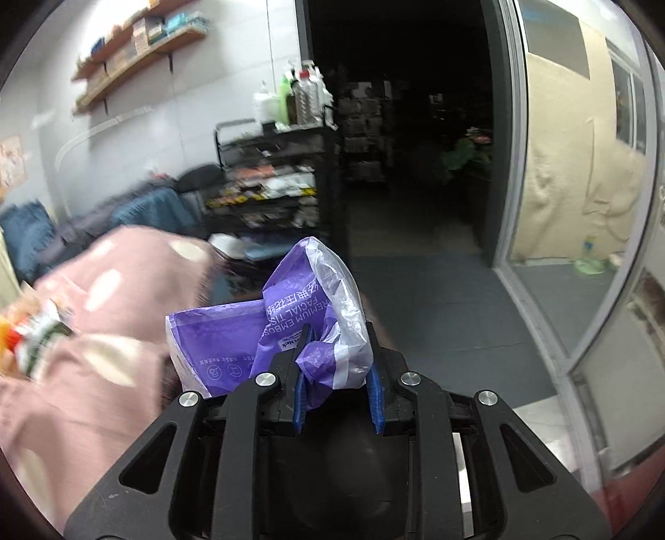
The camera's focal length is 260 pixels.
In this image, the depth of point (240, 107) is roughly 1011 millimetres.
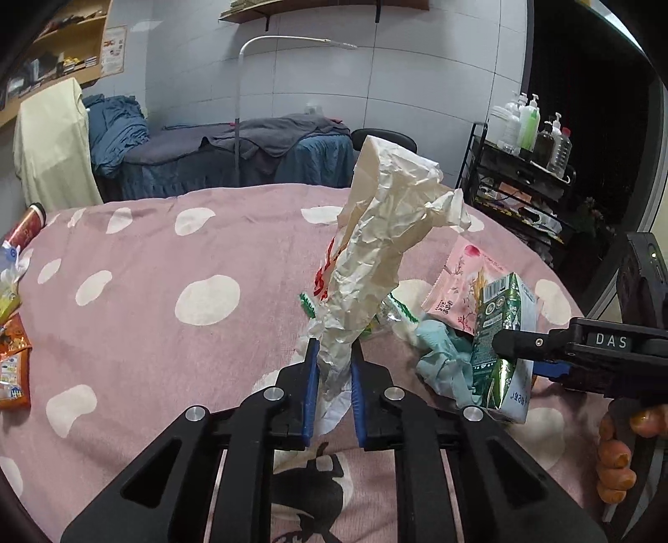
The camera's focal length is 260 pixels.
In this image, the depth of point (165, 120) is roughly 1633 millimetres.
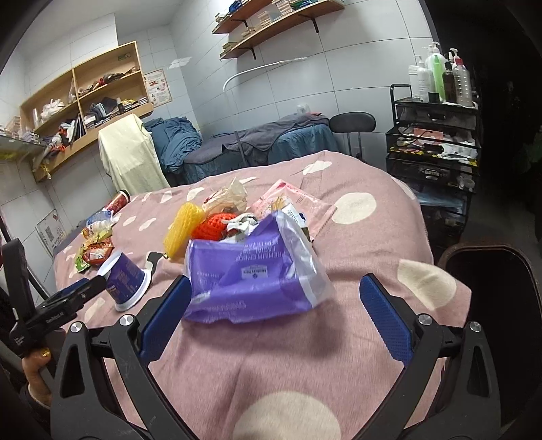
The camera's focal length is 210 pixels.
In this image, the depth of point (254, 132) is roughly 1109 millimetres.
